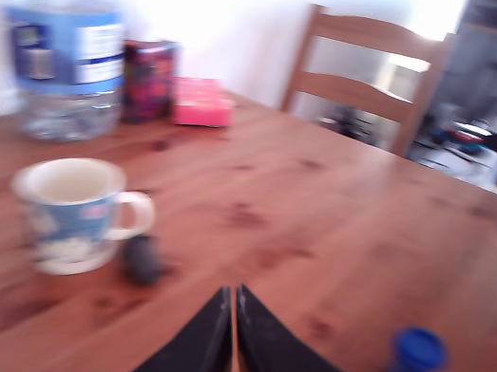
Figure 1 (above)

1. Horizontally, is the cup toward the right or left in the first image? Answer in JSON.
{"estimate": "left"}
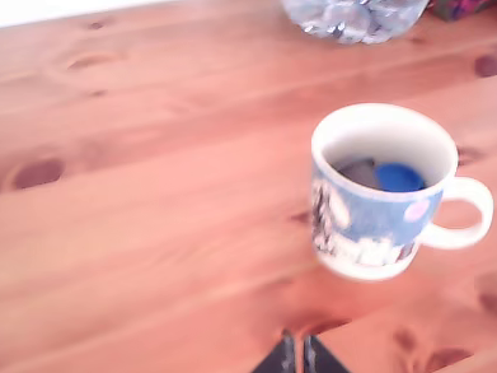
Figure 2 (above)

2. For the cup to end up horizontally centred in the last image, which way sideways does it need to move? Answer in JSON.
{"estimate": "left"}
